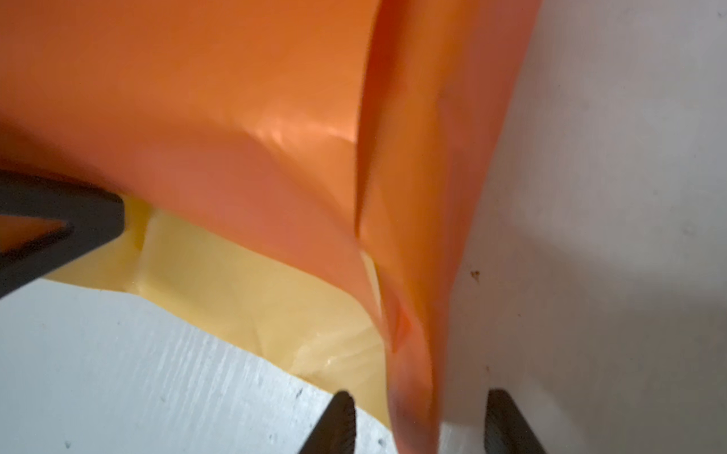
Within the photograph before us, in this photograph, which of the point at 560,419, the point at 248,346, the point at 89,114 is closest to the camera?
the point at 89,114

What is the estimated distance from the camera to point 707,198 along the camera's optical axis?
0.312 ft

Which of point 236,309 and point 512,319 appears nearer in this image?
point 512,319

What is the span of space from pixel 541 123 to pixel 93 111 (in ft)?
0.377

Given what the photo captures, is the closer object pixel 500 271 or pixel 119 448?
pixel 500 271

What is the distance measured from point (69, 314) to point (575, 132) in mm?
211

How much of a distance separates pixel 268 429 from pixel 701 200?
0.154 metres

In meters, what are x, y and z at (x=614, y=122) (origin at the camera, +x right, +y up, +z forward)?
(0.078, 0.030, 0.106)

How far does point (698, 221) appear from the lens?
9.6cm

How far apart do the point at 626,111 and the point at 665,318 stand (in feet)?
0.191

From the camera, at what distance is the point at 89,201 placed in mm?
131

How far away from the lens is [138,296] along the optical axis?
17.1cm

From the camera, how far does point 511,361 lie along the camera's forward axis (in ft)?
0.372

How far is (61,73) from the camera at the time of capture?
0.080 meters

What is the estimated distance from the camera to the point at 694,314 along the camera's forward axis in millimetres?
95

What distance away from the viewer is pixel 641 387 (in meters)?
0.099

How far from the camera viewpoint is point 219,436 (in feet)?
0.492

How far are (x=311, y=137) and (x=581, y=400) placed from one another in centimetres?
10.4

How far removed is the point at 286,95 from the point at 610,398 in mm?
112

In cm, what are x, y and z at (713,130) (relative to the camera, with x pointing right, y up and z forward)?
(10.2, 2.6, 9.5)

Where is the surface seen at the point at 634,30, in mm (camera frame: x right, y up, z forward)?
(86, 58, 105)

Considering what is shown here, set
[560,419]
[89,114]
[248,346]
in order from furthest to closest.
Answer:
[248,346]
[560,419]
[89,114]

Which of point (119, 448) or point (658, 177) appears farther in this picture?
point (119, 448)
